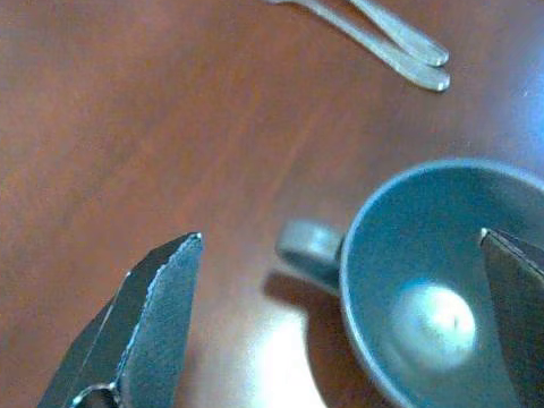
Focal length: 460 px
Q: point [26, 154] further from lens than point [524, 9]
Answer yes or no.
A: No
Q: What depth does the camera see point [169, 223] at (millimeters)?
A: 218 millimetres
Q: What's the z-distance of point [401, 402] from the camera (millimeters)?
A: 137 millimetres
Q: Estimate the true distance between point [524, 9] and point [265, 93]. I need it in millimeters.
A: 180 millimetres
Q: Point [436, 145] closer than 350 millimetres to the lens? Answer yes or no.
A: Yes
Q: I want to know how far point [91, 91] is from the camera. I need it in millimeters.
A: 251 millimetres
